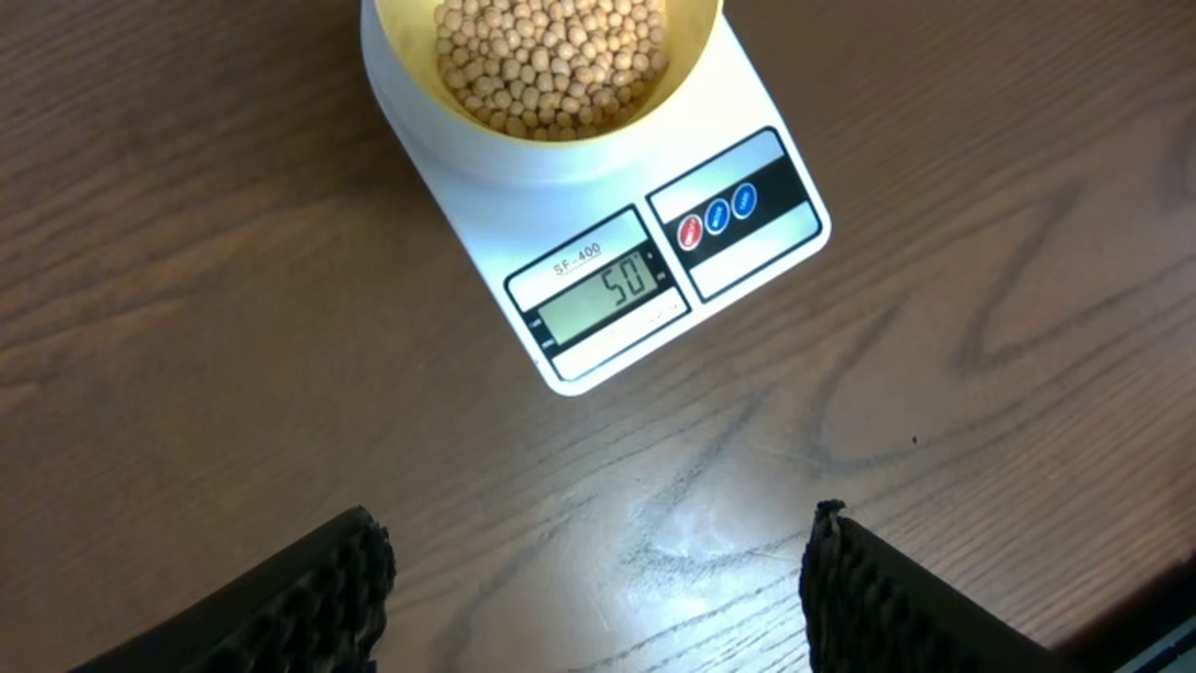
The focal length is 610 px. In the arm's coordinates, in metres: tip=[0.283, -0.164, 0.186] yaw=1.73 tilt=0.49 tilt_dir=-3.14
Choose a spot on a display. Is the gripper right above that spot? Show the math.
Display: pixel (621, 283)
Spot straight below the gripper: (565, 419)
Offset right in the picture ≈ 0.023 m
Offset up in the picture ≈ 0.062 m
Picture right, in the arm's axes = (cos(yaw), sin(yaw)) = (cos(1.73), sin(1.73)) = (-0.159, 0.987)
Picture up, in the arm's axes = (-sin(yaw), cos(yaw)) = (-0.987, -0.159)
Move = offset right · picture right + offset up · picture up = 0.023 · (-0.159, 0.987) + 0.062 · (-0.987, -0.159) = (-0.065, 0.013) m
Goal = tip + move = (0.283, -0.164) + (-0.065, 0.013) = (0.218, -0.151) m
Length of the move = √((-0.065)² + 0.013²) = 0.066 m
Lined up (within 0.02 m)? 0.066 ≥ 0.02, so no
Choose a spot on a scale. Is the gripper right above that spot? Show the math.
Scale: pixel (625, 230)
Spot straight below the gripper: (565, 419)
Offset right in the picture ≈ 0.024 m
Offset up in the picture ≈ 0.085 m
Picture right, in the arm's axes = (cos(yaw), sin(yaw)) = (cos(1.73), sin(1.73)) = (-0.159, 0.987)
Picture up, in the arm's axes = (-sin(yaw), cos(yaw)) = (-0.987, -0.159)
Move = offset right · picture right + offset up · picture up = 0.024 · (-0.159, 0.987) + 0.085 · (-0.987, -0.159) = (-0.088, 0.010) m
Goal = tip + move = (0.283, -0.164) + (-0.088, 0.010) = (0.195, -0.154) m
Length of the move = √((-0.088)² + 0.010²) = 0.089 m
Lined up (within 0.02 m)? 0.089 ≥ 0.02, so no
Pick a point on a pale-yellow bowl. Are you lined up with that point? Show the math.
Pale-yellow bowl: pixel (404, 30)
Spot straight below the gripper: (565, 419)
Offset right in the picture ≈ -0.059 m
Offset up in the picture ≈ 0.141 m
Picture right, in the arm's axes = (cos(yaw), sin(yaw)) = (cos(1.73), sin(1.73)) = (-0.159, 0.987)
Picture up, in the arm's axes = (-sin(yaw), cos(yaw)) = (-0.987, -0.159)
Move = offset right · picture right + offset up · picture up = -0.059 · (-0.159, 0.987) + 0.141 · (-0.987, -0.159) = (-0.130, -0.081) m
Goal = tip + move = (0.283, -0.164) + (-0.130, -0.081) = (0.153, -0.245) m
Length of the move = √((-0.130)² + (-0.081)²) = 0.153 m
Lined up (within 0.02 m)? 0.153 ≥ 0.02, so no
